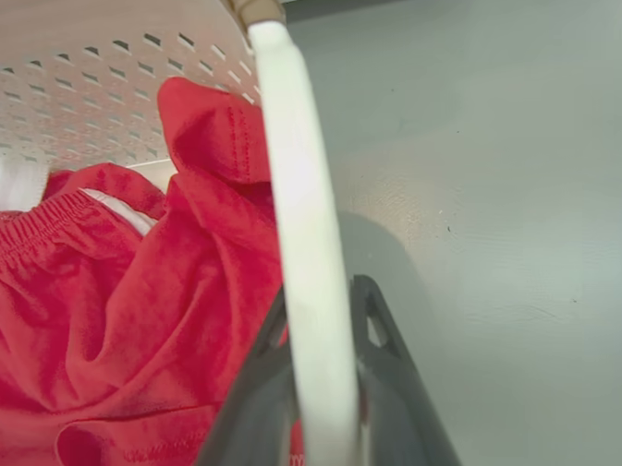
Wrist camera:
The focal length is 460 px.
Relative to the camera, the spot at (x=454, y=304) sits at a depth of 21.7 cm.
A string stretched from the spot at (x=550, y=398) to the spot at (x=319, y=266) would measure 17.6 cm.
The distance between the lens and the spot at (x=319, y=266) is 8.0 cm.
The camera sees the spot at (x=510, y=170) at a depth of 21.9 cm.
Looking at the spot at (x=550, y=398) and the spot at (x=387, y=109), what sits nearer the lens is the spot at (x=550, y=398).
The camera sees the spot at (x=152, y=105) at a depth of 21.1 cm.
